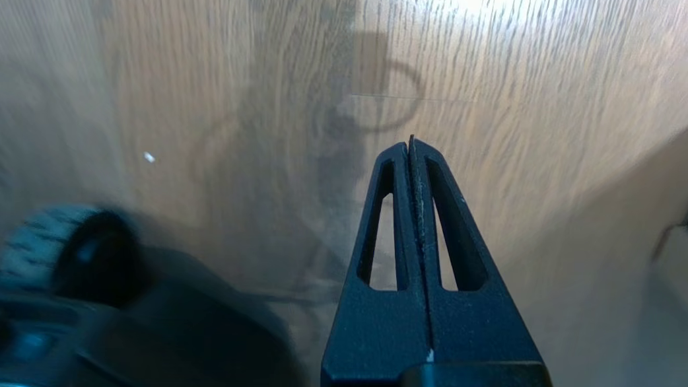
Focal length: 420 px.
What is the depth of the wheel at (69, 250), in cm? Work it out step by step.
Real size ~ 13.9 cm
Edge pixels: (7, 241), (139, 261)
Apparent size = sqrt((139 - 7)**2 + (261 - 241)**2) = 134 px
Depth = focal length * real size / apparent size = 420 * 13.9 / 134 = 43.6 cm
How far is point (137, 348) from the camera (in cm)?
33.1
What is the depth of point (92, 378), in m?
0.293
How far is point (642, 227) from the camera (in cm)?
47.9
